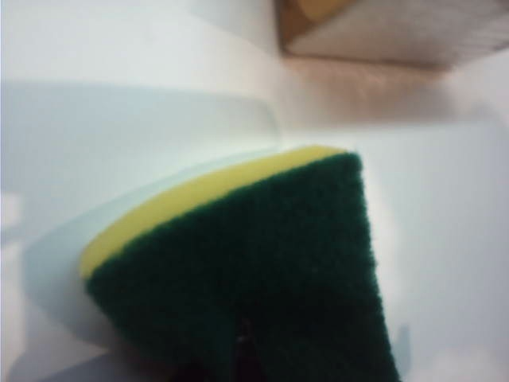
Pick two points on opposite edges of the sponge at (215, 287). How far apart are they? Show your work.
Actual span ≈ 6.0 cm
Edge pixels: (101, 308), (373, 260)
Span in pixels = √((373 - 101)² + (308 - 260)²) = 276 px
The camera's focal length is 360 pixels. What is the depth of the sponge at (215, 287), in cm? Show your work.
Distance = focal length · actual span / span in pixels = 360 · 6.0 / 276 = 7.8 cm
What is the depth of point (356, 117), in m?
0.134
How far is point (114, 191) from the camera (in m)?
0.092
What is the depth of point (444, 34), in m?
0.122
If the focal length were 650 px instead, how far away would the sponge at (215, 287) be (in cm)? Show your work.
Distance = focal length · actual span / span in pixels = 650 · 6.0 / 276 = 14.1 cm
